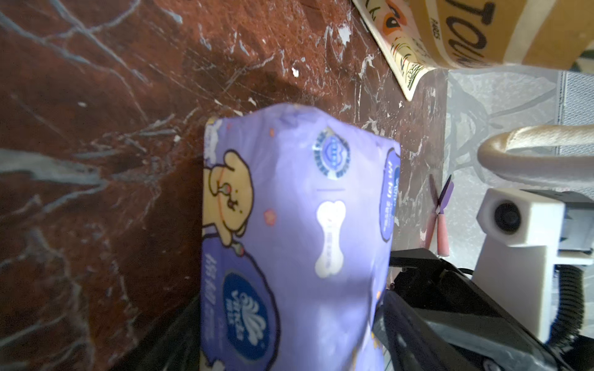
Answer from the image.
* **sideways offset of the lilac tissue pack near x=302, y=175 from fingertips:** right by 0.2 centimeters
